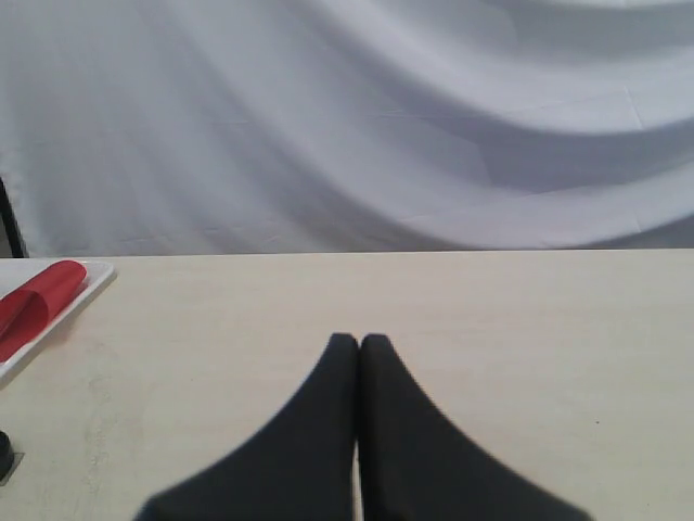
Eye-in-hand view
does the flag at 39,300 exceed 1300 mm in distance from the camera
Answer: no
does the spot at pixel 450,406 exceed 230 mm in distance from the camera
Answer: yes
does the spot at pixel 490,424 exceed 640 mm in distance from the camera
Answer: no
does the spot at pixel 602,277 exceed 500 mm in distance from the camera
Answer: yes
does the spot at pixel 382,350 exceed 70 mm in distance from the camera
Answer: yes
